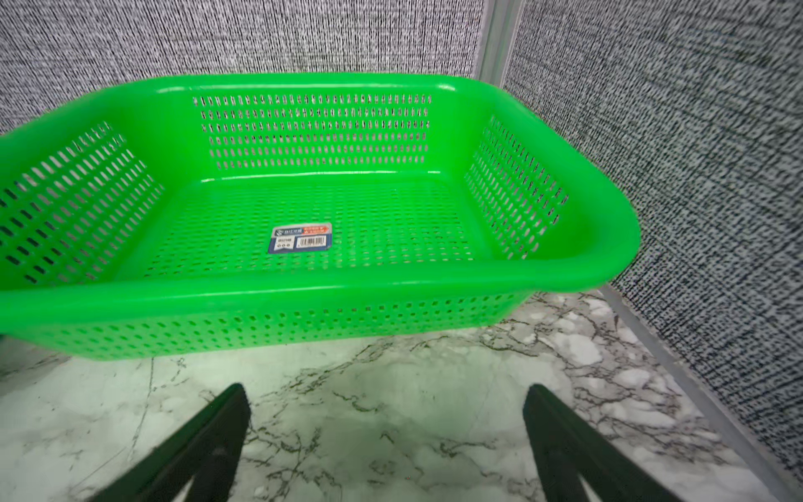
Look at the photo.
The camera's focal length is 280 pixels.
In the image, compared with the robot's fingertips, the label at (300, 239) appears higher.
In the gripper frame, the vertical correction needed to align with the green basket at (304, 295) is 0.02m up.
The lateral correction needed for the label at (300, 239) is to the left.
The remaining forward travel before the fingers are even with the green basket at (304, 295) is 0.03m.
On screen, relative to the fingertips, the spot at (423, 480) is lower.
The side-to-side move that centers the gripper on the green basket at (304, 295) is 0.04m to the left.
